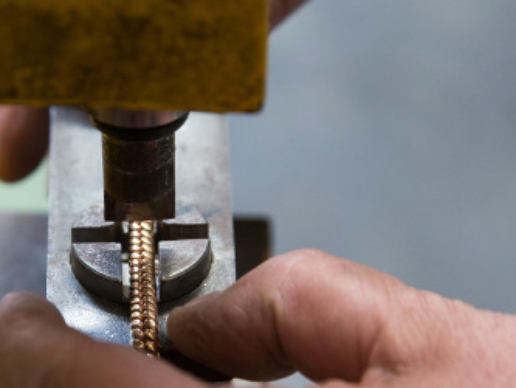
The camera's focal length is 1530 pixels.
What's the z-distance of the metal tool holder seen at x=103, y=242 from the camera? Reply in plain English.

Measured from the camera, the metal tool holder seen at x=103, y=242 is 33.6cm away.

